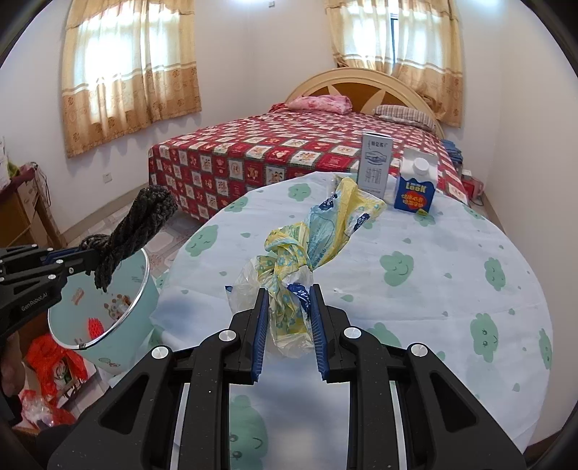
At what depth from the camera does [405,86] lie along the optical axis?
1705 mm

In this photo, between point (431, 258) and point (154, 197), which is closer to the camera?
point (154, 197)

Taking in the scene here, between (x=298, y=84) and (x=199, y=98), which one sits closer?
(x=199, y=98)

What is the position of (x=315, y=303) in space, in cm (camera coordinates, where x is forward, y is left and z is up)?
(10.1, -1.4, -3.1)

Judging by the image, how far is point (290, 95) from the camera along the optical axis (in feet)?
8.09

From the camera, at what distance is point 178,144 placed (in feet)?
3.35

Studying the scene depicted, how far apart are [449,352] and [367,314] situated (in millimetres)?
104

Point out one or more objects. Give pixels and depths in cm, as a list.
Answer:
- bedspread (289, 152): 71.4 cm
- knotted plastic bag (307, 249): 14.3 cm
- curtains (126, 83): 128.1 cm

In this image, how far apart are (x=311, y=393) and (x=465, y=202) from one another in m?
0.68

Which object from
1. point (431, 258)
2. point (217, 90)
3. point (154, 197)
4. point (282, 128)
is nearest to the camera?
point (154, 197)

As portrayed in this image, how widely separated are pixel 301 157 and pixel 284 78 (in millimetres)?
2539

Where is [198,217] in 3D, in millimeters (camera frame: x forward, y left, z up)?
(1217, 507, 118)

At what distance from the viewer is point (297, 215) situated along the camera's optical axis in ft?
1.19

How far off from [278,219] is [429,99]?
2.46 meters

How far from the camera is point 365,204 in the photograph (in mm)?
159

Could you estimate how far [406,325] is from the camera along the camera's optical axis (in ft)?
0.64

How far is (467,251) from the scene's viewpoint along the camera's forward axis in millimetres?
273

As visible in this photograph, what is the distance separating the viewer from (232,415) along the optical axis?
0.412 ft
